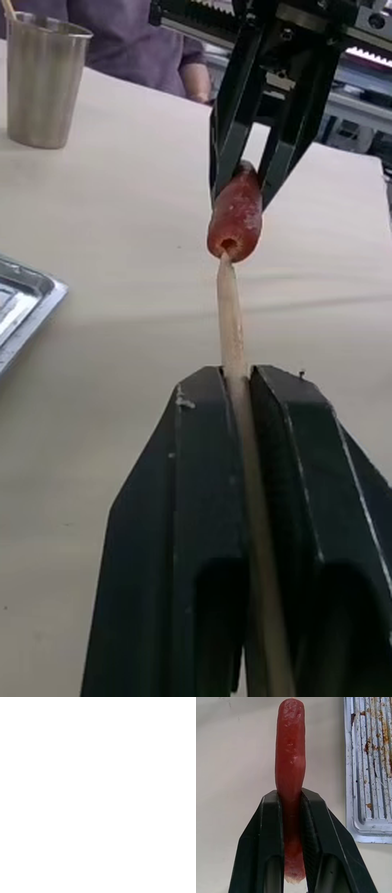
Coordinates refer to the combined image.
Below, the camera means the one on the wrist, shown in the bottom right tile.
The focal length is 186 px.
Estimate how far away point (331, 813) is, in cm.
7.4
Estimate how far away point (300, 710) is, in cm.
9.3
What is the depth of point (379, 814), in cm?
18.2
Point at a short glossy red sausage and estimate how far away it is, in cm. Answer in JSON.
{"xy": [290, 756], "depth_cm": 8.3}
